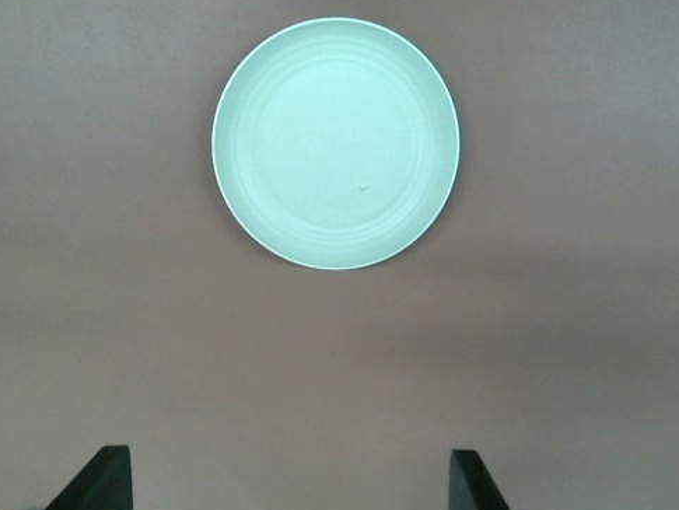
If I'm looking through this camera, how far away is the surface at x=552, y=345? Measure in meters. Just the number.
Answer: 0.552
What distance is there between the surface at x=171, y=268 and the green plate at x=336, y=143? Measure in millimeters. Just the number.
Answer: 205
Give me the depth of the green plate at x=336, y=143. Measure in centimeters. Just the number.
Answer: 51.0
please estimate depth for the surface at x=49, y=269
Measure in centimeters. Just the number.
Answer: 53.8
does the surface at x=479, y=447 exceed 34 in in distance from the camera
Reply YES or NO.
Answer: NO
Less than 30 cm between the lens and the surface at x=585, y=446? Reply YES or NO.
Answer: NO
